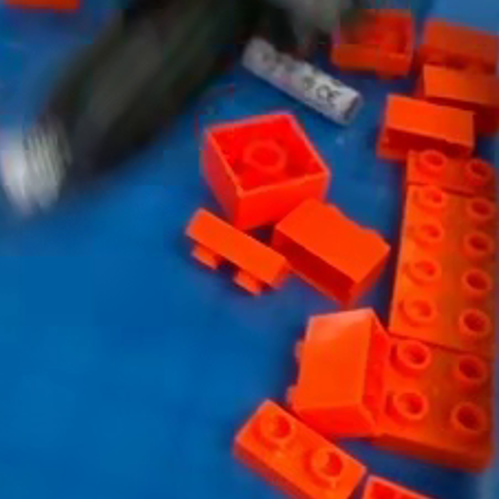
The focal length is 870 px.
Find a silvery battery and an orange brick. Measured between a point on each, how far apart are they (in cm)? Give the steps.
Silvery battery: at (288, 73), depth: about 32.6 cm
Orange brick: at (279, 447), depth: about 21.6 cm
Gap across the image: about 10.5 cm
Depth gap = 32.6 - 21.6 = 11.0 cm
Straight-line distance = sqrt(gap across the image^2 + depth gap^2) = sqrt(10.5^2 + 11.0^2) = 15.2 cm
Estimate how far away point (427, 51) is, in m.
0.330
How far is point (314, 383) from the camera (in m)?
0.226
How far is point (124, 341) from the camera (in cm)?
25.2
